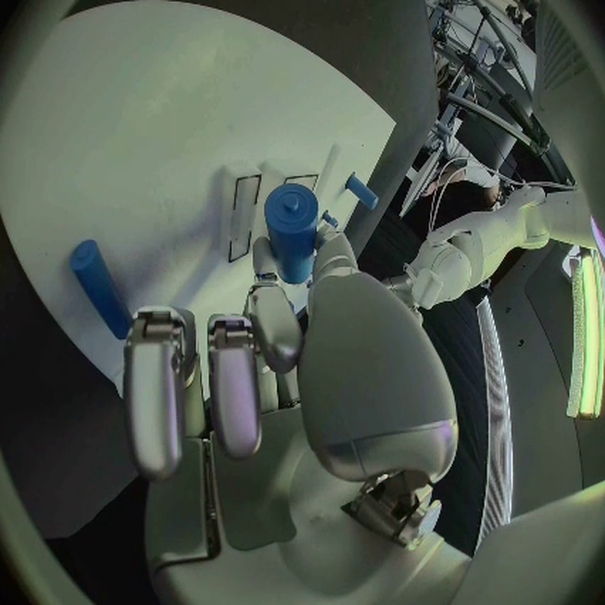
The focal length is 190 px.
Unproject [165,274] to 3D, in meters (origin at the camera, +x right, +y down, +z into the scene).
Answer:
(-0.090, -0.014, 0.106)

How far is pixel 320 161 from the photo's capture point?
16.1 centimetres

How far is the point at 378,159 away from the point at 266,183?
0.261m

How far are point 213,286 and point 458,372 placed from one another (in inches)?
74.59

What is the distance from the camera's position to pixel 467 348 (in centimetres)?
151.5

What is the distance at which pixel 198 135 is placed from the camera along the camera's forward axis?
7.2 centimetres

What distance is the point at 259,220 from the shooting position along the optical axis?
0.132 meters

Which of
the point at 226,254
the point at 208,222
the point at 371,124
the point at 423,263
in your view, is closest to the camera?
the point at 208,222

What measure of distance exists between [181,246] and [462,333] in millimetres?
2307

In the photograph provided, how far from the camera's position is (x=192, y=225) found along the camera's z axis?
10.3 centimetres

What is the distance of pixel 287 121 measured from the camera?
0.107 m

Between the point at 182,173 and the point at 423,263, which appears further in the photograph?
the point at 423,263

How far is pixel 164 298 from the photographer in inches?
4.52

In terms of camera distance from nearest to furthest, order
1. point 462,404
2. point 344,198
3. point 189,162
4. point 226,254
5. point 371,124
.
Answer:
point 189,162
point 226,254
point 371,124
point 344,198
point 462,404

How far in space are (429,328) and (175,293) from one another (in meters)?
1.694

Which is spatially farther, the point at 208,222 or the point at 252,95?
the point at 208,222

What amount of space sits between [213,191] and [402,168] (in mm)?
540

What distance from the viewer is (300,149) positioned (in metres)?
0.134

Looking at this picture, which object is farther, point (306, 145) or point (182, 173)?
point (306, 145)

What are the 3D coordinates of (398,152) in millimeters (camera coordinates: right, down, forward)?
(209, -261, 334)

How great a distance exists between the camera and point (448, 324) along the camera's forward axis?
151.6cm

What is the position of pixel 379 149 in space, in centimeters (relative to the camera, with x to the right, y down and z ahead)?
(12.2, -19.4, 25.0)

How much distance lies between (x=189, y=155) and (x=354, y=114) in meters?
0.160
